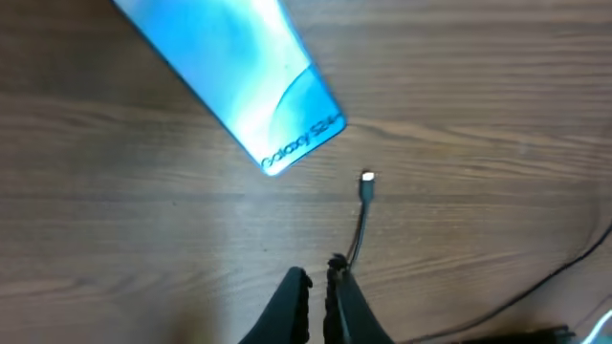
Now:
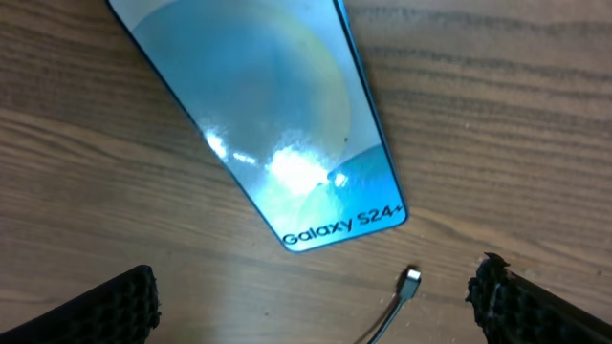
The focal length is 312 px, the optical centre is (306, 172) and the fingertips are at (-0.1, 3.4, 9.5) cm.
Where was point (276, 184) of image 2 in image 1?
[246, 114]
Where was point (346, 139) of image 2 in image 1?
[286, 66]
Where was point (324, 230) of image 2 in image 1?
[290, 148]
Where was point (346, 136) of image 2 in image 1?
[285, 63]
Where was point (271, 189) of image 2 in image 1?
[243, 119]
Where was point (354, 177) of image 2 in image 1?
[299, 96]
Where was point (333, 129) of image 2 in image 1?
[274, 59]
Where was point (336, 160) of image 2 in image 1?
[283, 85]
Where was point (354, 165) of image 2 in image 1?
[297, 87]
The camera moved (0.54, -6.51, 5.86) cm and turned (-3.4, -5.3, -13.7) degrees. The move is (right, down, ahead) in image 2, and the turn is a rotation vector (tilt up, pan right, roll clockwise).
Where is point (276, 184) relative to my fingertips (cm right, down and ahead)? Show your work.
Same point in image 1: (246, 114)
Lens distortion: small
Without the rotation = (246, 114) rotated by (3.4, 5.3, 13.7) degrees = (292, 86)
Disparity in y = 86 - 184 = -98 px
Pixels from centre = 86 - 172 = -86 px
Depth = (focal length × move down - pixels from centre × move ahead) / disparity = (312 × (-6.51) - (-86) × 5.86) / (-98) = (-2031.12 - (-503.96)) / (-98) = -1527.16 / (-98) = 15.6 cm
Right of the camera = (x - centre x) × depth / focal length = (276 - 306) × 15.6 / 312 = -1.5 cm
Down from the camera = (y - centre y) × depth / focal length = (184 - 172) × 15.6 / 312 = 0.6 cm
From the fingertips = (right, down, depth) - fingertips = (-1.5, 0.6, 15.6) - (-0.1, 3.4, 9.5) = (-1.4, -2.8, 6.1) cm
Between the fingers? no
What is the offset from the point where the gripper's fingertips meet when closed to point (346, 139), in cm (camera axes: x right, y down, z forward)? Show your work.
Same point in image 1: (286, 66)
Lens distortion: small
Without the rotation = (286, 66) rotated by (3.4, 5.3, 13.7) degrees = (343, 47)
Disparity in y = 47 - 139 = -92 px
Pixels from centre = 47 - 172 = -125 px
Depth = (focal length × move down - pixels from centre × move ahead) / disparity = (312 × (-6.51) - (-125) × 5.86) / (-92) = (-2031.12 - (-732.5)) / (-92) = -1298.62 / (-92) = 14.1 cm
Right of the camera = (x - centre x) × depth / focal length = (346 - 306) × 14.1 / 312 = 1.8 cm
Down from the camera = (y - centre y) × depth / focal length = (139 - 172) × 14.1 / 312 = -1.5 cm
From the fingertips = (right, down, depth) - fingertips = (1.8, -1.5, 14.1) - (-0.1, 3.4, 9.5) = (1.9, -4.9, 4.6) cm
Between the fingers? no
